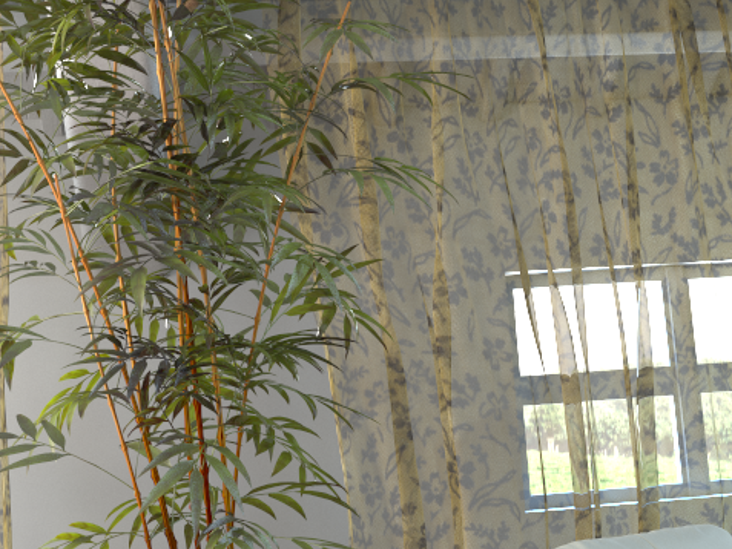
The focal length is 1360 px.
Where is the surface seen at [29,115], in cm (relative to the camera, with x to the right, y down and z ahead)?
(-128, -61, 521)

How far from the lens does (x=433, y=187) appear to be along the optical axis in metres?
10.7

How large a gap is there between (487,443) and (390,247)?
5.78 feet

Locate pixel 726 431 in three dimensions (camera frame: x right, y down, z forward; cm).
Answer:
(250, 109, 941)

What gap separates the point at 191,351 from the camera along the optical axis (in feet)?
9.89

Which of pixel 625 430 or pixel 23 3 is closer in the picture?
pixel 23 3

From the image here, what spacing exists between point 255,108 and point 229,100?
1.31ft

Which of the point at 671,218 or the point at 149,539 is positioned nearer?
the point at 149,539

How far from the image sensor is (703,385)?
9.68 m

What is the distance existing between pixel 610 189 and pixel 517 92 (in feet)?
3.44

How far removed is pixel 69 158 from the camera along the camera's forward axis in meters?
3.19

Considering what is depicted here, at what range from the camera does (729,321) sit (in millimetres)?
9939

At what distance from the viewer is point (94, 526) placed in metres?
3.04

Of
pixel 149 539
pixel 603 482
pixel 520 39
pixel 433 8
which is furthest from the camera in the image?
pixel 520 39

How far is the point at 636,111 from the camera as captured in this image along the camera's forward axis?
32.9 ft

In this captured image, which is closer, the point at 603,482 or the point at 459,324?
the point at 603,482

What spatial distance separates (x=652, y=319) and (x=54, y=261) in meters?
5.94

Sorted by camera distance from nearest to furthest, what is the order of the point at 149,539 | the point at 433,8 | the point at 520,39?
1. the point at 149,539
2. the point at 433,8
3. the point at 520,39

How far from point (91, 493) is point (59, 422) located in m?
1.81

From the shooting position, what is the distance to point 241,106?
2.97m

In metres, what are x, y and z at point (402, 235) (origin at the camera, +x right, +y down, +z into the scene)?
(0.29, -0.31, 10.71)

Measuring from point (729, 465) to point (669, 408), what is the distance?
589 millimetres

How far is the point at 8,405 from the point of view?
5079mm
